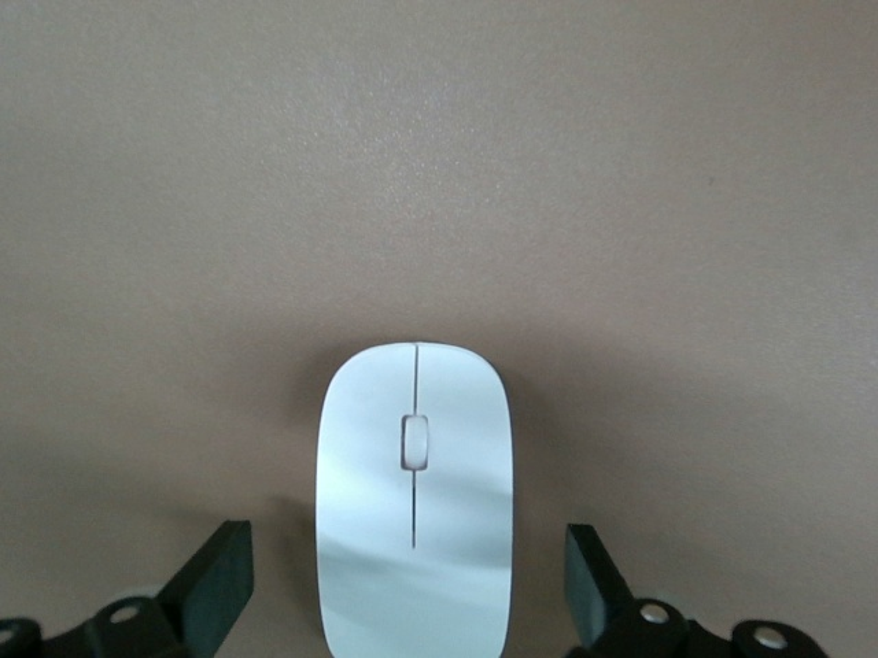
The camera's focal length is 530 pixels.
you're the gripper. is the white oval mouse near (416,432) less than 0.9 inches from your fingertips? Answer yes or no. no
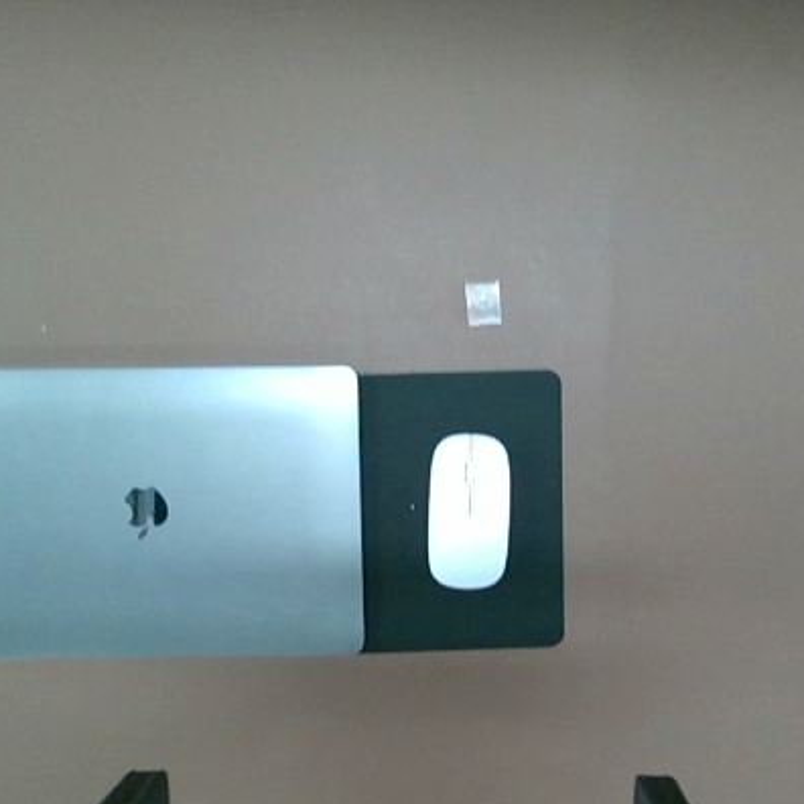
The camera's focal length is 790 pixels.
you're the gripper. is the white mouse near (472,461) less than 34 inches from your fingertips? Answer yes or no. yes
